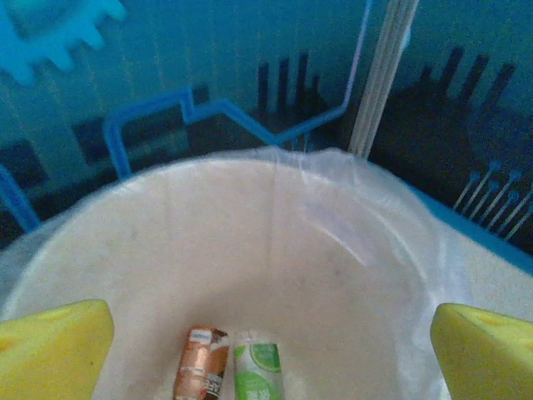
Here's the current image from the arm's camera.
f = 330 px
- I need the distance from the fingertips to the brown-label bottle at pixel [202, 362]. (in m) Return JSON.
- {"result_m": 0.351}
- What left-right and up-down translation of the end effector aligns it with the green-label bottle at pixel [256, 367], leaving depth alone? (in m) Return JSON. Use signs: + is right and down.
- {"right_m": -0.017, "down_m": 0.289}
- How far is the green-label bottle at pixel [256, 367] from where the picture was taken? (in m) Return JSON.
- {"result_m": 0.395}
